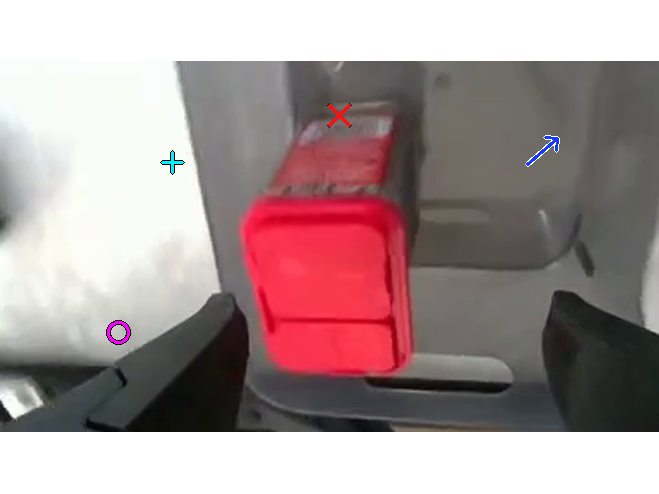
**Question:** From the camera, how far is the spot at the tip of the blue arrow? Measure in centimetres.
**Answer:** 23.0 cm from the camera.

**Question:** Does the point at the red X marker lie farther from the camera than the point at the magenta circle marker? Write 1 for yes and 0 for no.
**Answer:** 0

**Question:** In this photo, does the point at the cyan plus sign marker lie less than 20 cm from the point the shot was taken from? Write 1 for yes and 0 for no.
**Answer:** 0

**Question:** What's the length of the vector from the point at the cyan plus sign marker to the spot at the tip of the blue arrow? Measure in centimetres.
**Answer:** About 17.0 cm, straight-line.

